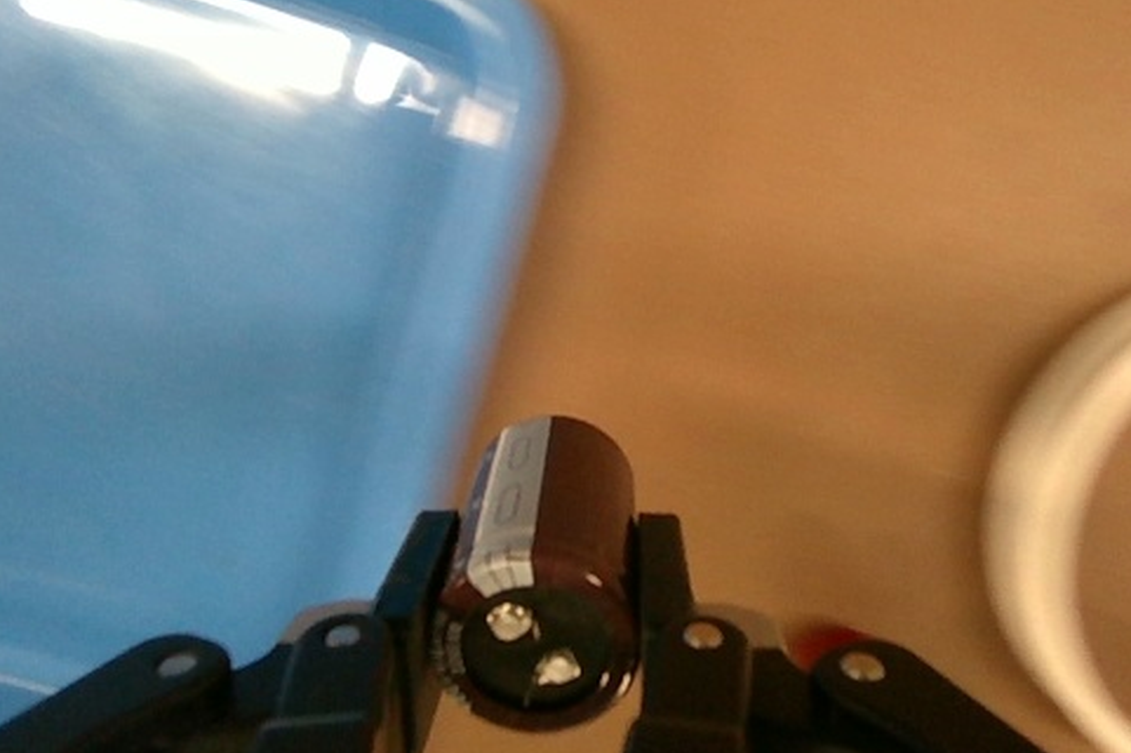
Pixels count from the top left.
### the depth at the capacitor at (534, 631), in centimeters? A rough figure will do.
12 cm.

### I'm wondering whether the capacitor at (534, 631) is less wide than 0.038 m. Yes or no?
Yes.

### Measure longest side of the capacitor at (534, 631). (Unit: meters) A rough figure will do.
0.05 m.

